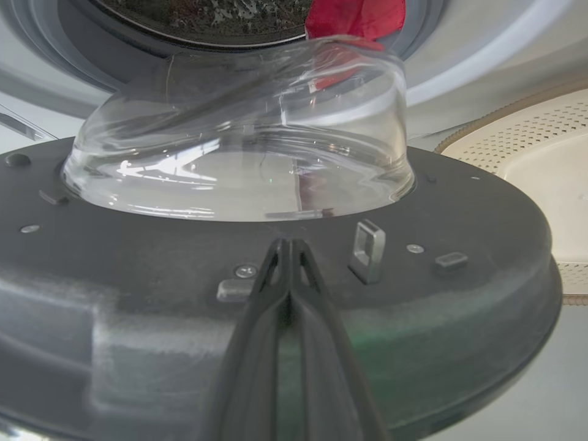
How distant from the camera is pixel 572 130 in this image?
0.346 meters

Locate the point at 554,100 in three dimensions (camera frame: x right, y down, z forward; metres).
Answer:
(0.259, -0.120, 0.314)

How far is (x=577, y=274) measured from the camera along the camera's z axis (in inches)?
16.09

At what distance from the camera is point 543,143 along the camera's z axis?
1.248 ft

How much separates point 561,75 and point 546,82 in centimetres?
1.6

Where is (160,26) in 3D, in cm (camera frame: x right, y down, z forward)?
(-13.9, -20.1, 31.6)

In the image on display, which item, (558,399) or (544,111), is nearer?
(544,111)

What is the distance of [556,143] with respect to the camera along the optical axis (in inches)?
14.78

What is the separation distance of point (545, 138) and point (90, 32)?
0.497 m

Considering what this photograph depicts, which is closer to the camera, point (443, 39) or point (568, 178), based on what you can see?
point (443, 39)

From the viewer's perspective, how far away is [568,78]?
287mm

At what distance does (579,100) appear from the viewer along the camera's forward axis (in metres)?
0.305

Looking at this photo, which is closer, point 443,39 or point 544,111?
point 443,39

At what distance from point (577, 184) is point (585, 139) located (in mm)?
92

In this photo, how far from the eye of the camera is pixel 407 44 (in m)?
0.273

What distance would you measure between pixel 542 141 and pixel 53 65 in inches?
21.81

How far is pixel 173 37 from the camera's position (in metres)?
0.327
